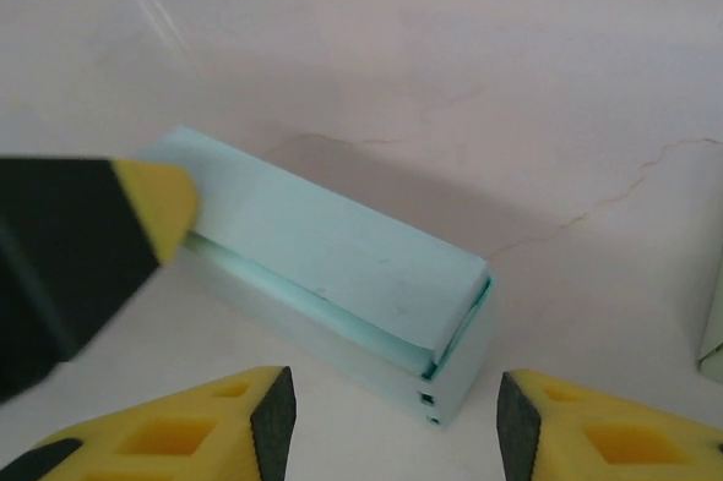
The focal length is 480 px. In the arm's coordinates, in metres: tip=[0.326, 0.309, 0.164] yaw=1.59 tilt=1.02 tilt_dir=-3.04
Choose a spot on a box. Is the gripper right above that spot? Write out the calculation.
Box: pixel (382, 299)
Where the gripper would land: (437, 460)
Error right in the image ≈ -0.010 m
Error up in the image ≈ 0.038 m
Image right, in the arm's axes = (cos(yaw), sin(yaw)) = (cos(1.59), sin(1.59)) = (-0.019, 1.000)
Image up, in the arm's axes = (-sin(yaw), cos(yaw)) = (-1.000, -0.019)
Move = error right × image right + error up × image up = -0.010 × (-0.019, 1.000) + 0.038 × (-1.000, -0.019) = (-0.038, -0.011) m
New position = tip + move = (0.326, 0.309) + (-0.038, -0.011) = (0.288, 0.298) m
Distance to move = √((-0.038)² + (-0.011)²) = 0.040 m
Lined up (within 0.02 m)? 0.040 ≥ 0.02, so no
